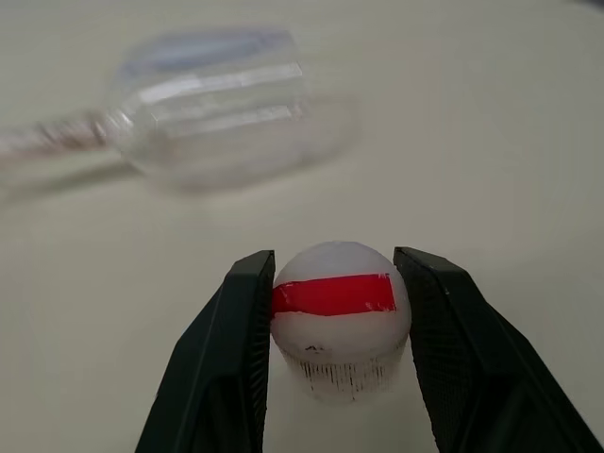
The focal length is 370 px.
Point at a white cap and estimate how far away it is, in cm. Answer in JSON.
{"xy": [340, 316], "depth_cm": 7.4}
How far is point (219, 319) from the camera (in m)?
0.066
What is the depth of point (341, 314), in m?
0.075
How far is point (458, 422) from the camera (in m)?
0.064
